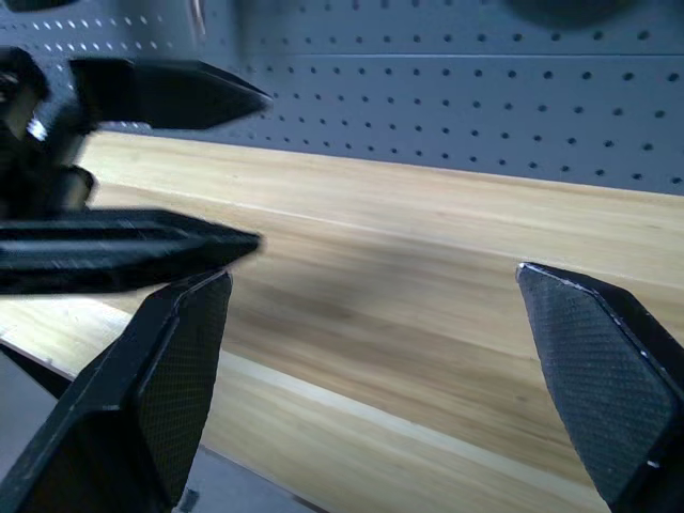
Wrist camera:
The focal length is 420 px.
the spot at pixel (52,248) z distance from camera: 0.107 m
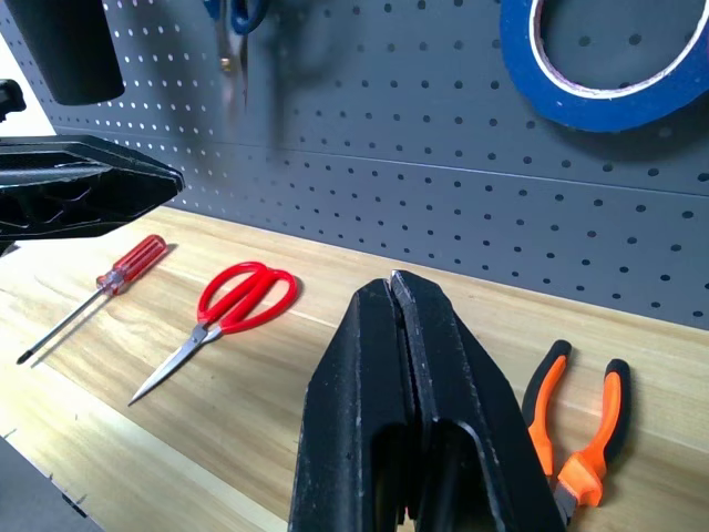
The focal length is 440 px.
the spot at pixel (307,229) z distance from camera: 0.465 m
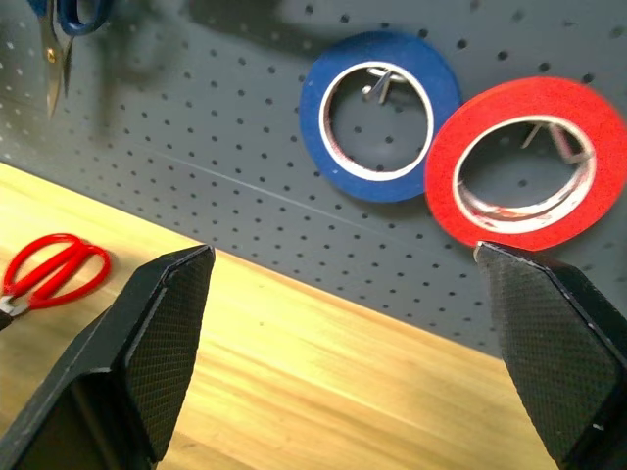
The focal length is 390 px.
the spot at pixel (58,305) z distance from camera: 0.353 m
